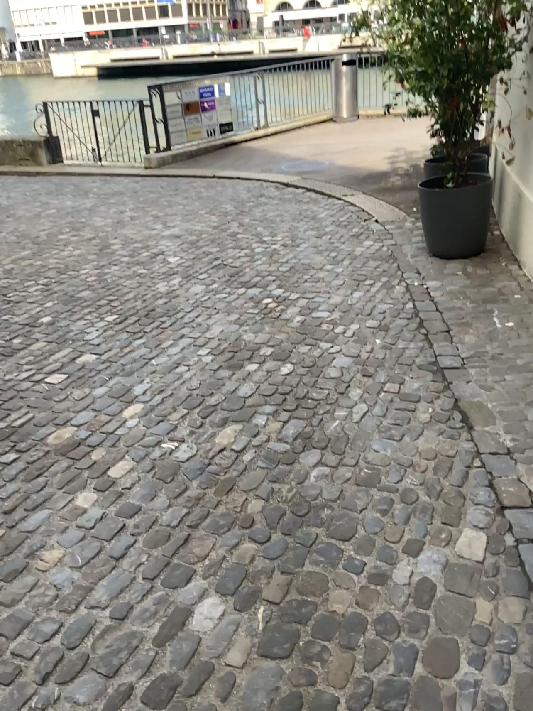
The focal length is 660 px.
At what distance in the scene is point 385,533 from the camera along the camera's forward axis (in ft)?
7.47

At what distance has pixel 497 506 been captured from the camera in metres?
2.37

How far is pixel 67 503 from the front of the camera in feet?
8.30

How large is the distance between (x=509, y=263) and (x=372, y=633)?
3643 millimetres

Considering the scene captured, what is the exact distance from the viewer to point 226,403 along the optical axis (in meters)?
3.19

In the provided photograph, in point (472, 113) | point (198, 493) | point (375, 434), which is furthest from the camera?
point (472, 113)

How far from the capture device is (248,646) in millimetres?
1871

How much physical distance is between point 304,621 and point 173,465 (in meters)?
0.98

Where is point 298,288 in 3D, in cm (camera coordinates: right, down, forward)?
(22, -48, 469)

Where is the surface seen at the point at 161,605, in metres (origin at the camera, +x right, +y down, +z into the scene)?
(-0.32, 0.76, 2.03)

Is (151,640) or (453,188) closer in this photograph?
(151,640)

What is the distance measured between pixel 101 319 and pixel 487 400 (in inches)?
100

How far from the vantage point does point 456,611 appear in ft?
6.36

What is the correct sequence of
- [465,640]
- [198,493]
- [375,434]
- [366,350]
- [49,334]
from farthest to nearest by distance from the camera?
1. [49,334]
2. [366,350]
3. [375,434]
4. [198,493]
5. [465,640]

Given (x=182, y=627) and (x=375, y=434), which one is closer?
(x=182, y=627)

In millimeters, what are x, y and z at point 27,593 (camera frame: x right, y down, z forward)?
(-753, 748, 2101)

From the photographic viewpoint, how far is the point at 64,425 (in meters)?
3.09

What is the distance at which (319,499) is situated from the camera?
247cm

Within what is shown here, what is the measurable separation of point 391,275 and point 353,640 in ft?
10.9

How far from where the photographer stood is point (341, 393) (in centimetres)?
322

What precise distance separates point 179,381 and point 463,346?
5.09 feet

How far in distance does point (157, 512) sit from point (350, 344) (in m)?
1.71

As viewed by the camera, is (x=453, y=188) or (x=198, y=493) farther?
(x=453, y=188)
